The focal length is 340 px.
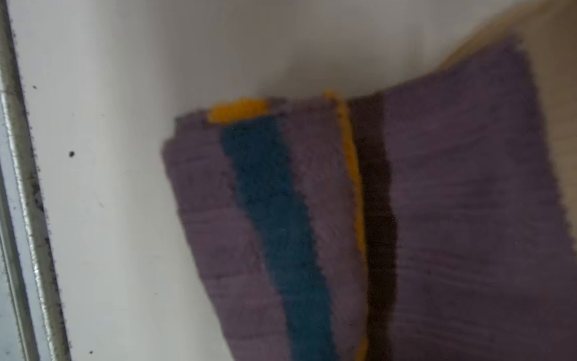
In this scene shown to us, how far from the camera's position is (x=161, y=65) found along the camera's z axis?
10.9 cm

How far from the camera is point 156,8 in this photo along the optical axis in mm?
107

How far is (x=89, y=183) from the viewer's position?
0.13 m

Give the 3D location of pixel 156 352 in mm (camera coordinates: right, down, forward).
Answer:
(-48, 60, 125)

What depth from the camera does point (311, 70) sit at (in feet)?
0.30

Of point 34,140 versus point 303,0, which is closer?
point 303,0

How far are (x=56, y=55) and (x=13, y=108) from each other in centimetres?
2.9

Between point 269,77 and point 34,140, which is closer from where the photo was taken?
point 269,77

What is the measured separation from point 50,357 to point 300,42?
0.15m

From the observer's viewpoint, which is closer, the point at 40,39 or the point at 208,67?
the point at 208,67

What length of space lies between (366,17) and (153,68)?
65mm

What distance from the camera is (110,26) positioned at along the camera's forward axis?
114mm

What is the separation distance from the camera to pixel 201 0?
0.334 feet

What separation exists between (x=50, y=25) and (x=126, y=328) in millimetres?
103

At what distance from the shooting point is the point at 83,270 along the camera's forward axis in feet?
0.43

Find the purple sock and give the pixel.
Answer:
(465, 236)

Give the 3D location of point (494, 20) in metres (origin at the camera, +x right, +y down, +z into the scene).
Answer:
(0.045, -0.032, 0.076)

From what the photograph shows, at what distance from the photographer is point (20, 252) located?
0.14m
